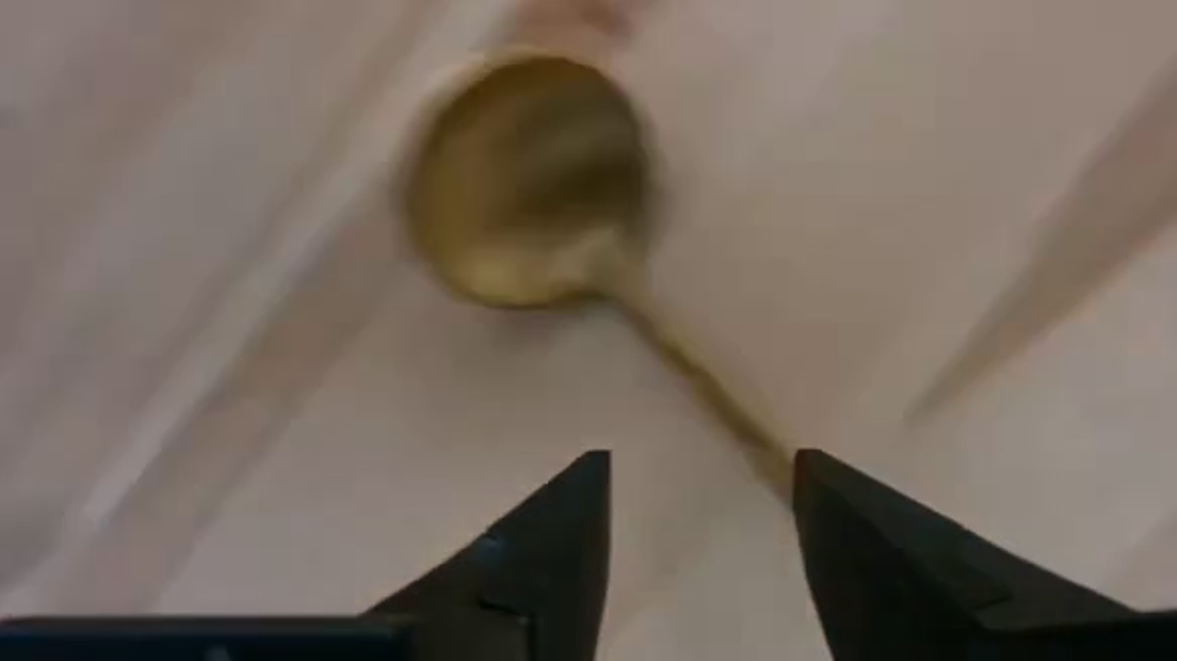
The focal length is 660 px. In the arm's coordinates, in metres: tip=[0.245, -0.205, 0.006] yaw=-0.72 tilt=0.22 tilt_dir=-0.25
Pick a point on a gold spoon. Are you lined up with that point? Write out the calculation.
Gold spoon: at (529, 182)
Spot straight below the gripper: (687, 448)
Offset right in the image ~ -0.027 m
Offset up in the image ~ 0.049 m
Image right, in the arm's axes = (cos(yaw), sin(yaw)) = (cos(-0.72), sin(-0.72)) = (0.752, -0.659)
Image up, in the arm's axes = (-sin(yaw), cos(yaw)) = (0.659, 0.752)
Move = offset right * image right + offset up * image up = -0.027 * (0.752, -0.659) + 0.049 * (0.659, 0.752) = (0.012, 0.055) m
Target = tip + move = (0.245, -0.205) + (0.012, 0.055) = (0.257, -0.150) m
Length of the move = sqrt(0.012**2 + 0.055**2) = 0.056 m
Lined up (within 0.02 m)? 0.056 >= 0.02, so no
